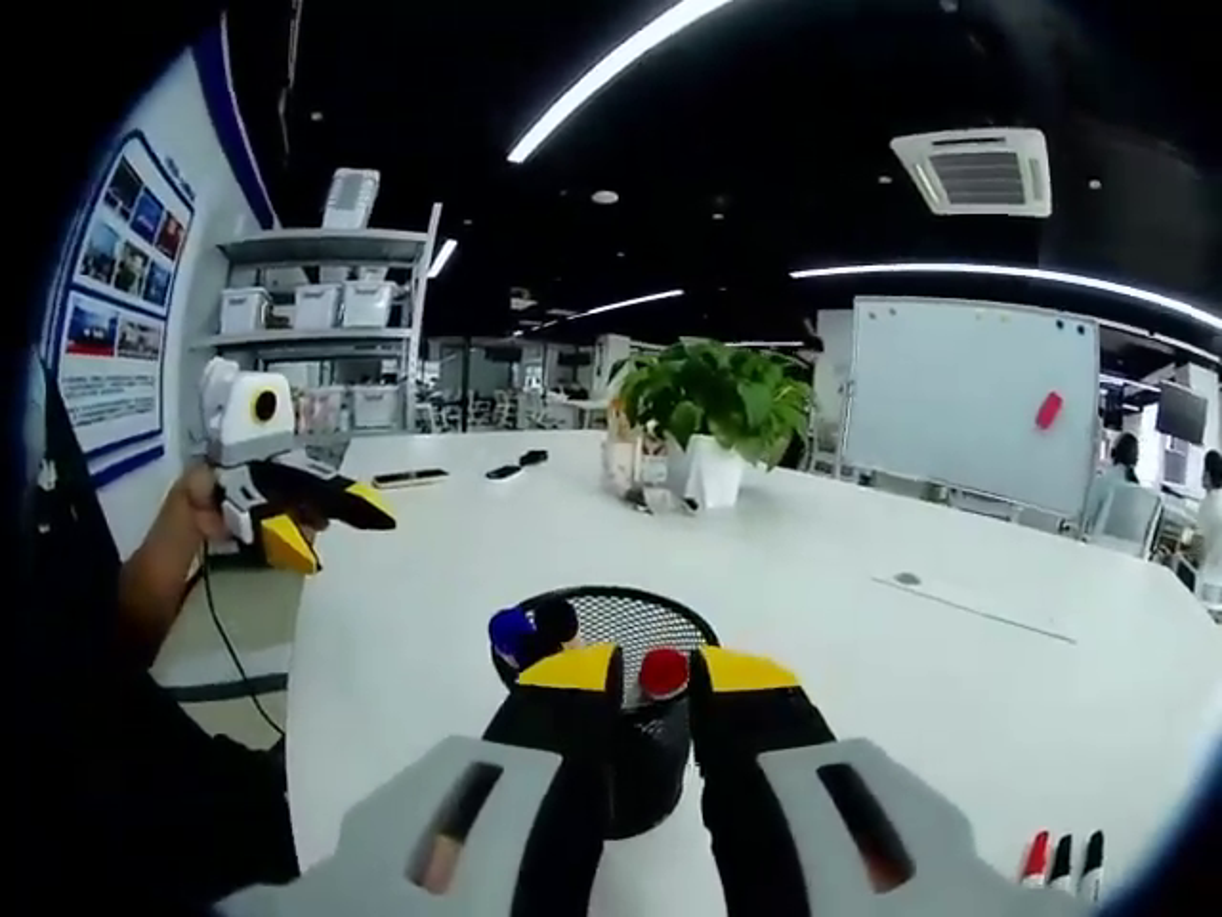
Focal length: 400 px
Q: Relative to the pen holder at pixel 634,619, is the plant farther from or closer to the camera? Answer in JSON.
A: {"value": "farther"}
Q: Horizontal direction for moving the pen holder at pixel 634,619 to the whiteboard at pixel 951,377? (left/right)
Answer in JSON.
A: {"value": "right"}
Q: Using the plant as the anchor, say whether the whiteboard at pixel 951,377 is right or left of it in the image. Answer in JSON.
A: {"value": "right"}
Q: To reach the whiteboard at pixel 951,377 in this image, which way should the pen holder at pixel 634,619 go vertically? Answer in JSON.
A: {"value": "up"}
Q: Using the plant as the baseline, is the whiteboard at pixel 951,377 farther from the camera or closer to it? Answer in JSON.
A: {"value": "farther"}
Q: Moving the plant toward the pen holder at pixel 634,619: up or down, as seen in the picture? Answer in JSON.
A: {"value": "down"}
